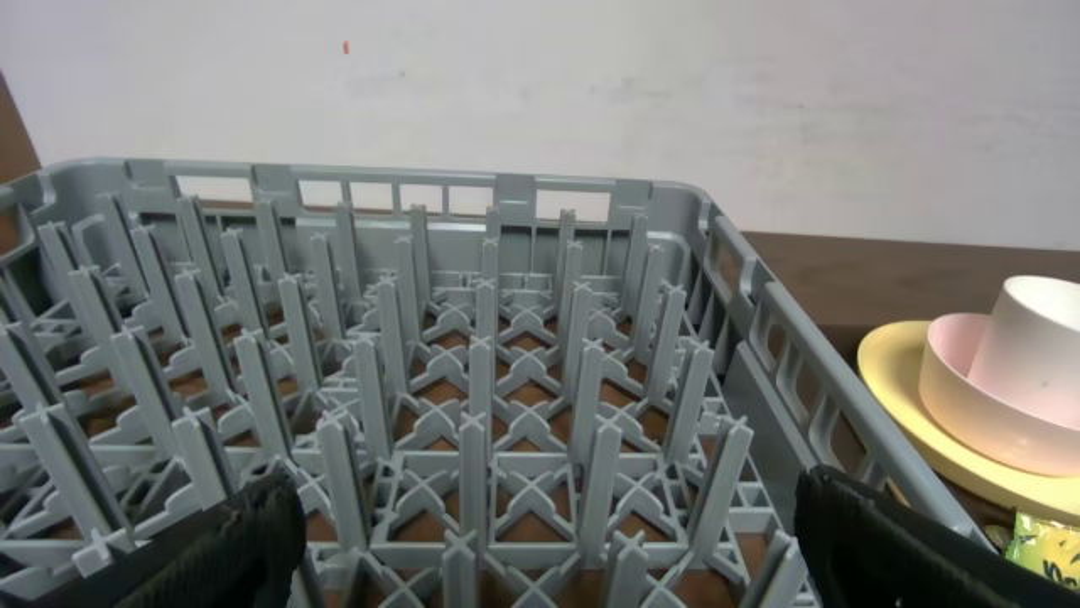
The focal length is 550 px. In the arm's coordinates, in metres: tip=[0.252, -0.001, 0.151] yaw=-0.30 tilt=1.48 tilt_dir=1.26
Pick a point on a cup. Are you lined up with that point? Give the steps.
Cup: pixel (1025, 363)
Going straight down, the gripper lands: below the picture
Offset right in the picture ~ 0.283 m
Offset up in the picture ~ 0.183 m
Picture right, in the arm's axes = (cos(yaw), sin(yaw)) = (cos(-0.30), sin(-0.30)) = (0.955, -0.296)
Picture up, in the arm's axes = (-sin(yaw), cos(yaw)) = (0.296, 0.955)
Move = offset right * picture right + offset up * picture up = 0.283 * (0.955, -0.296) + 0.183 * (0.296, 0.955) = (0.324, 0.091) m
New position = tip + move = (0.252, -0.001) + (0.324, 0.091) = (0.576, 0.090) m
Distance to move = sqrt(0.324**2 + 0.091**2) = 0.337 m
Lined up (within 0.02 m)? 0.337 >= 0.02, so no
